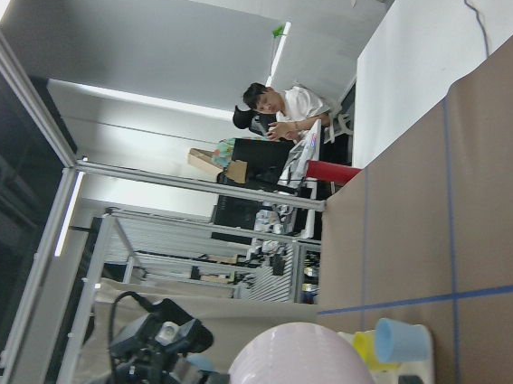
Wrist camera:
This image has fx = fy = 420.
Input: how long is the cup at pixel x=401, y=342 actually, not in the image
A. 64 millimetres
B. 102 millimetres
Output: B
Input: Determine whether the cup at pixel x=401, y=342 is narrower than 88 millimetres.
A. No
B. Yes
Output: B
Input: Find the distance between the cup at pixel x=401, y=342 and the camera.
A. 397 millimetres
B. 733 millimetres
Output: B
